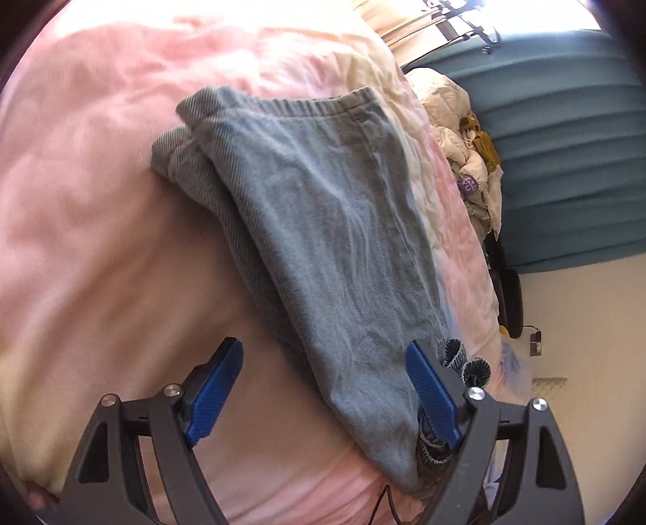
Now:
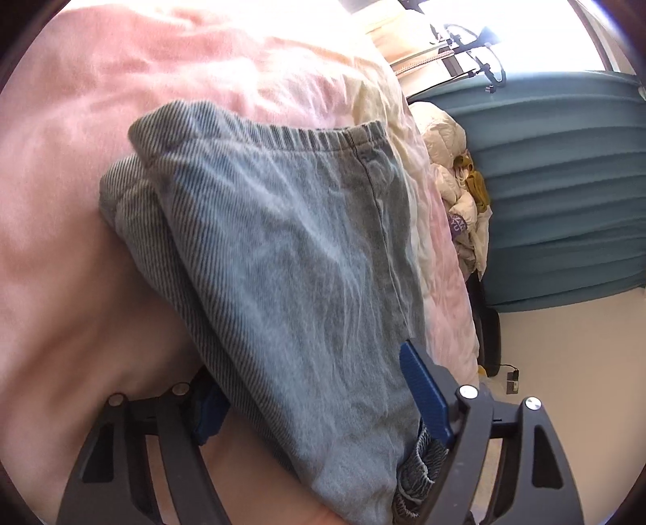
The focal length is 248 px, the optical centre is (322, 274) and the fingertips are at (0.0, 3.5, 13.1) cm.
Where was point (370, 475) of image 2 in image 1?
[390, 407]
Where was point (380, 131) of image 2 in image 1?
[369, 96]
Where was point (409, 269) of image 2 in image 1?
[412, 215]
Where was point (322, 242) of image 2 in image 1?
[325, 182]
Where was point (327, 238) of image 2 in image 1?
[330, 182]
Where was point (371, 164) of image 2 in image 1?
[365, 124]
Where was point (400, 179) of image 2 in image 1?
[394, 135]
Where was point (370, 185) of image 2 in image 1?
[365, 141]
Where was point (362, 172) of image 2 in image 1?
[358, 131]
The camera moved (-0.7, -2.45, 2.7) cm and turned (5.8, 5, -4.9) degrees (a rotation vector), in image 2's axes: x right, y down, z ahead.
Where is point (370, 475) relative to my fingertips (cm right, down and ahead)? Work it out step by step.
In image 1: (390, 407)
Lens distortion: too large to triangulate
Depth ~ 15.1 cm
Right of the camera ~ 4.0 cm
Down from the camera ~ 16.6 cm
Offset = (right, down, depth) - fingertips = (4.0, 16.6, 15.1) - (0.0, 3.5, 13.1) = (4.0, 13.1, 2.0) cm
Is that point where the fingertips would close? no
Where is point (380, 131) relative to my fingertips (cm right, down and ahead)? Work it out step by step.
In image 1: (369, 96)
Lens distortion: too large to triangulate
Depth ~ 17.7 cm
Right of the camera ~ 4.9 cm
Down from the camera ~ -11.9 cm
Offset = (right, down, depth) - fingertips = (4.9, -11.9, 17.7) - (0.0, 3.5, 13.1) = (4.9, -15.4, 4.6) cm
Is that point where the fingertips would close? no
